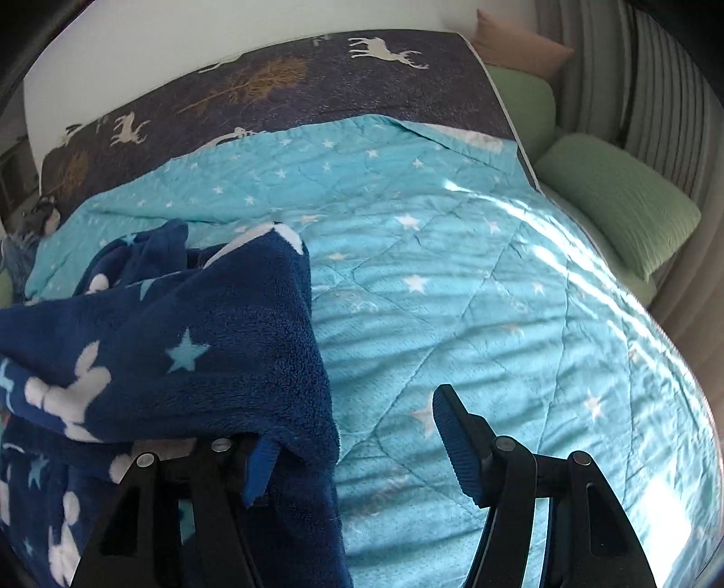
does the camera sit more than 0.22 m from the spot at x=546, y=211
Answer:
Yes
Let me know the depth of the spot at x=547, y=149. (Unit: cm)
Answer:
Approx. 70.1 cm
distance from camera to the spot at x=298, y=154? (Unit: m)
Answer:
Approx. 0.507 m
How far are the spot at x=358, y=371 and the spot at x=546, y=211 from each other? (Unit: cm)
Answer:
Approx. 49.5 cm
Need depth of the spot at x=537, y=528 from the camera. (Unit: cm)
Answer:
Approx. 9.9 cm
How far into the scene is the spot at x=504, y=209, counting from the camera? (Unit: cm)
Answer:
Approx. 39.0 cm
